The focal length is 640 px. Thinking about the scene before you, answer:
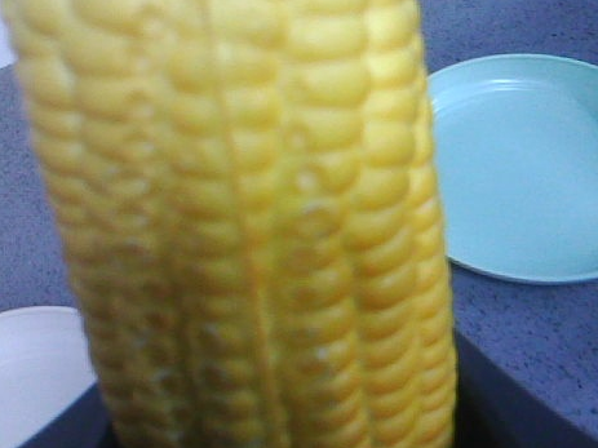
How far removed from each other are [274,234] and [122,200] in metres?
0.017

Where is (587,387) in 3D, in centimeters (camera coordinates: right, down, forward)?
(15.0, 8.5, 34.0)

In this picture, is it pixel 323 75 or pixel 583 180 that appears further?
pixel 583 180

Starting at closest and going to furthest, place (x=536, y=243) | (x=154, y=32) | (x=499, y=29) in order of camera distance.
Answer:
(x=154, y=32), (x=536, y=243), (x=499, y=29)

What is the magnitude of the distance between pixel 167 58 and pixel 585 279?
1.181 feet

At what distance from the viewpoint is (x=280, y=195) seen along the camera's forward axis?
2.64 inches

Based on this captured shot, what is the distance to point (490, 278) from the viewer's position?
390 mm

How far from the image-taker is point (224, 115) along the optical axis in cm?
6.3

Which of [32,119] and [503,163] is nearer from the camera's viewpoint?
[32,119]

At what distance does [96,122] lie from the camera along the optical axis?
0.065 metres

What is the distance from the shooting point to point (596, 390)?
0.338m

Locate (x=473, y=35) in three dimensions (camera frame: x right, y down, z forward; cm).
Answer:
(14.9, -16.1, 54.7)

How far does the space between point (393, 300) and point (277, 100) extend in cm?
2.7

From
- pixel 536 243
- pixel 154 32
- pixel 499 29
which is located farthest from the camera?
pixel 499 29

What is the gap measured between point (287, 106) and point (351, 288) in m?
0.022

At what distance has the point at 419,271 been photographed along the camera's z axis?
3.04 inches

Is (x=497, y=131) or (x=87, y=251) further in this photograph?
(x=497, y=131)

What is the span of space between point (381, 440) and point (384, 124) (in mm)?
40

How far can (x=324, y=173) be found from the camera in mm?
67

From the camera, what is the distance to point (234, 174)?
6.5 centimetres

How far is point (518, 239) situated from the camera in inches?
15.55

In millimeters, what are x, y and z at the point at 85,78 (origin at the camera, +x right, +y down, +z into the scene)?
(-21, -15, 63)

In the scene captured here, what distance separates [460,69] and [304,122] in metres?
0.462
